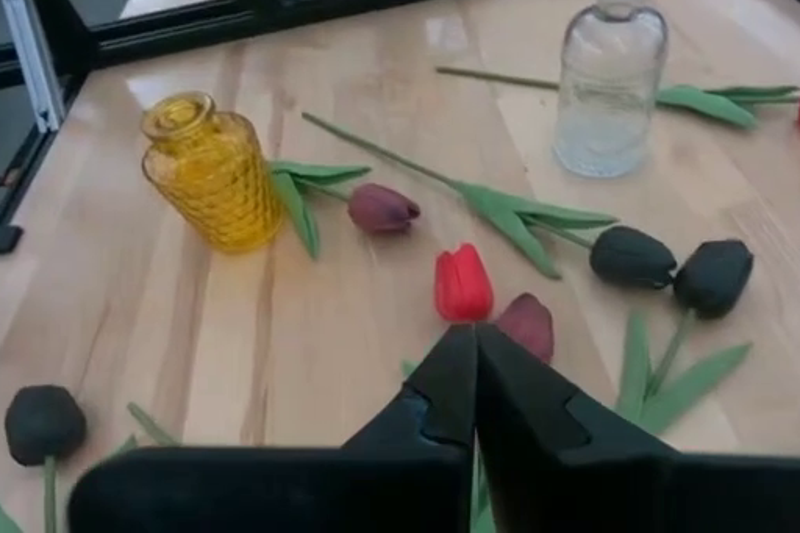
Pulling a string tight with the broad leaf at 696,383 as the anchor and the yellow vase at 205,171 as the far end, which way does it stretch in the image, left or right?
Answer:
left
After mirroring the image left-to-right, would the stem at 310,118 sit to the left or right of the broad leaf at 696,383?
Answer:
right
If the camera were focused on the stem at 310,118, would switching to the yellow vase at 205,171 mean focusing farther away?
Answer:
no
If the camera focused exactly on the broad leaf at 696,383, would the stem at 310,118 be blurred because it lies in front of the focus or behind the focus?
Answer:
behind the focus
